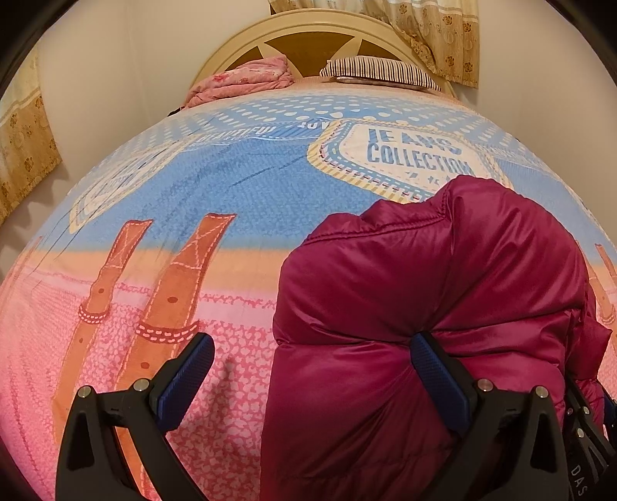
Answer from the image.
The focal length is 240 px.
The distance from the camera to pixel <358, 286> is 9.7 centimeters.
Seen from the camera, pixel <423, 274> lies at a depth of 9.3 centimeters.
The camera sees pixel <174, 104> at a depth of 132.6 centimeters.
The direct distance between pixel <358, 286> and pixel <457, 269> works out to 4.6 centimeters.
